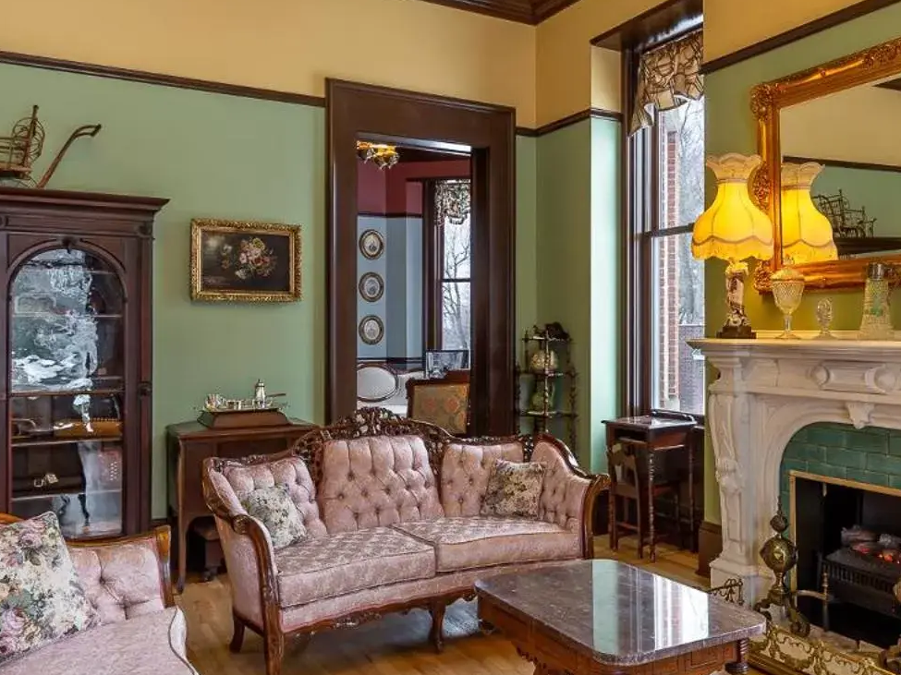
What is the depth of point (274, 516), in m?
3.840
